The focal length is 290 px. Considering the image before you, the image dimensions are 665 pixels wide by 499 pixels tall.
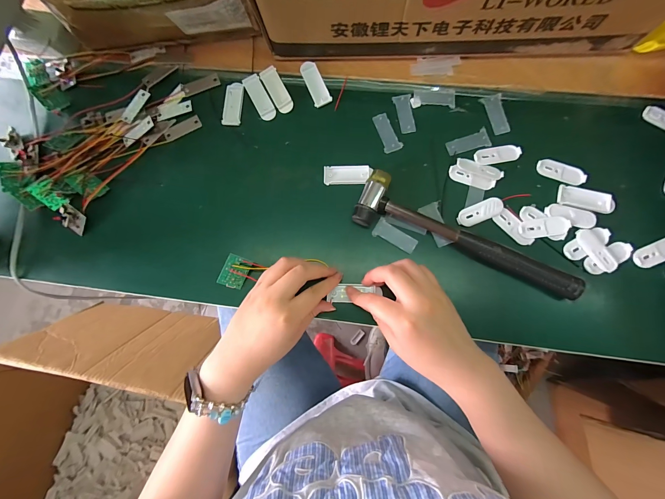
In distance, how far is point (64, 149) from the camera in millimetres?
342

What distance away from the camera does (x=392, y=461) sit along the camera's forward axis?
250 mm

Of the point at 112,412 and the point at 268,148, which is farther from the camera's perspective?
the point at 112,412

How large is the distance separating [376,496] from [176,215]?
0.331 m

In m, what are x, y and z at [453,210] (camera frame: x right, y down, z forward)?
(0.134, -0.043, 0.321)

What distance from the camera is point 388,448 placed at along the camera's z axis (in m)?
0.269

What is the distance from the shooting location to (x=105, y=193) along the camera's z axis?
344mm

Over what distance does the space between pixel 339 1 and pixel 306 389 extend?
1.730 ft

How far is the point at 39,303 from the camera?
3.683 ft

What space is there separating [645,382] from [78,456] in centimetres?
140.9

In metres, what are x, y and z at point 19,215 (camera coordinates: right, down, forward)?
(-0.360, -0.040, 0.334)

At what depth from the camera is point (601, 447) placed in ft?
2.129

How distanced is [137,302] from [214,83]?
1.070 meters

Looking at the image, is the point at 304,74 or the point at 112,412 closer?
the point at 304,74

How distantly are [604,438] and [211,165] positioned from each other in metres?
0.959

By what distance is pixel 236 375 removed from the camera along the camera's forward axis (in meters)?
0.266

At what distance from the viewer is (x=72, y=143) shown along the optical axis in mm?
344

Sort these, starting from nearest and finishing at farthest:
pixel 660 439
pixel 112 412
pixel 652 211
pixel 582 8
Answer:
pixel 582 8
pixel 652 211
pixel 660 439
pixel 112 412

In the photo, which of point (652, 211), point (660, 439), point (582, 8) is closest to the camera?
point (582, 8)

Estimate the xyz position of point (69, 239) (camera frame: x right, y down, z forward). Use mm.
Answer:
(-305, -11, 337)

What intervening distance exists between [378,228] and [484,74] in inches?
8.63

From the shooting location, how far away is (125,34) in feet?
1.150

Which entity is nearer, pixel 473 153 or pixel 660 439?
pixel 473 153
